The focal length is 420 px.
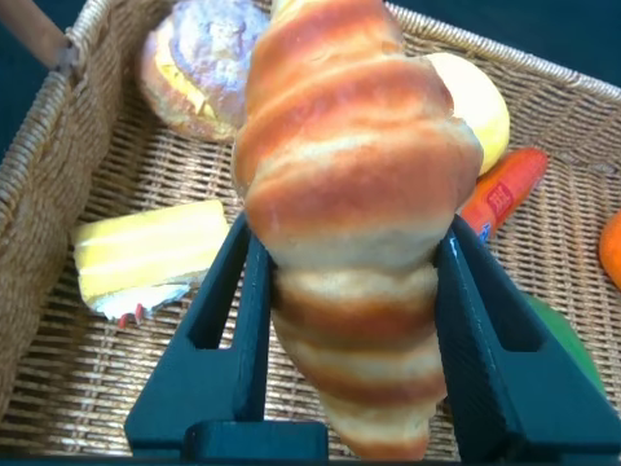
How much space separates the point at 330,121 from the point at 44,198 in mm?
133

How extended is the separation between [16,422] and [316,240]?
163 mm

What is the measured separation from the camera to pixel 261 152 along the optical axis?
0.331 ft

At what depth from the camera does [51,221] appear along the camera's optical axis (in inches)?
6.85

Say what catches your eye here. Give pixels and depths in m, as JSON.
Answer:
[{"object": "croissant", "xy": [351, 246], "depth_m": 0.090}]

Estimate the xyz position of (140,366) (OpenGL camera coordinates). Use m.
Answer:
(-0.078, -0.061, -0.193)

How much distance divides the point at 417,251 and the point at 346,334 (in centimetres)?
2.6

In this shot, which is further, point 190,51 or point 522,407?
point 190,51

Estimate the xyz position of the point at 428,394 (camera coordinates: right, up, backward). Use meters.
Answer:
(0.032, -0.044, -0.113)

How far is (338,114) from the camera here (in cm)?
9.2

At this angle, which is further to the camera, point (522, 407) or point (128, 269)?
point (128, 269)

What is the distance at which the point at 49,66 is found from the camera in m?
0.165

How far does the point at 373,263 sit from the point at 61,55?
0.509 feet

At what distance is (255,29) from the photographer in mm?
215

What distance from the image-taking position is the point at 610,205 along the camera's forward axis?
306 mm

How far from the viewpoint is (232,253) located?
0.100m

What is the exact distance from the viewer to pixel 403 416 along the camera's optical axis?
11.5cm

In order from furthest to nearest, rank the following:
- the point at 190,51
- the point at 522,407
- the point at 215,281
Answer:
the point at 190,51, the point at 215,281, the point at 522,407
